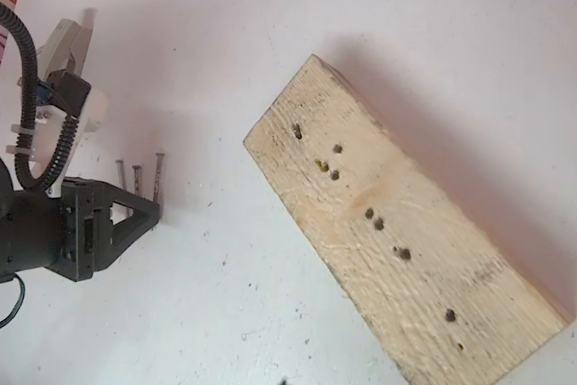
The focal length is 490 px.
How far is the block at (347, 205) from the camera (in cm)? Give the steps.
Actual span ≈ 20.1 cm
Opposite edges: (262, 115), (507, 373)
Span in pixels = √((507 − 262)² + (373 − 115)²) = 356 px
Distance = focal length × actual span / span in pixels = 490 × 20.1 / 356 = 27.7 cm
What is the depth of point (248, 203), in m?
0.40
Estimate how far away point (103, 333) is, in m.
0.48
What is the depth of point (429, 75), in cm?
32.1
